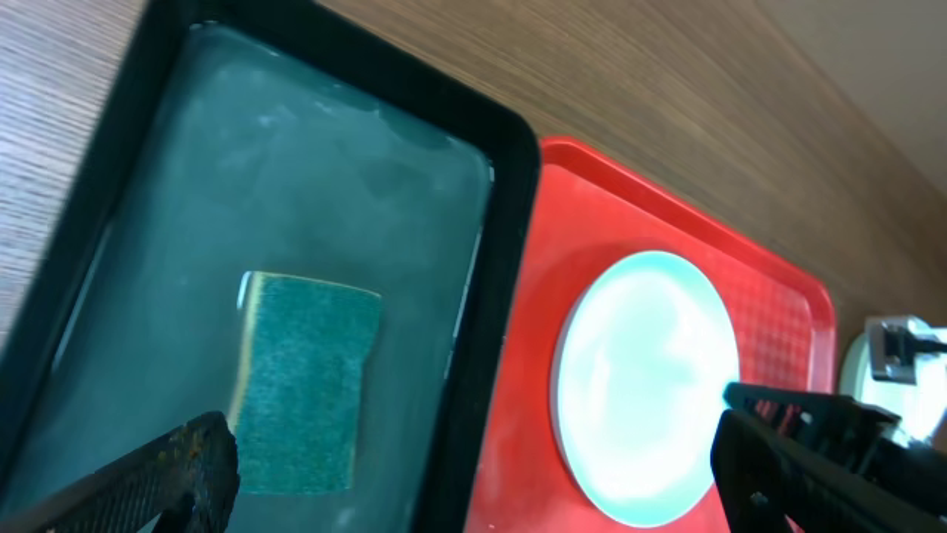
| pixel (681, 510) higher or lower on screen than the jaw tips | Lower |
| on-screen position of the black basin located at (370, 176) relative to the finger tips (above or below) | Above |
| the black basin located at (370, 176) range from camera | 25.4 centimeters |
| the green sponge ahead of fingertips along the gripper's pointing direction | 9.1 centimeters |
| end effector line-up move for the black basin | Left: 5.4 centimeters and up: 0.3 centimeters |
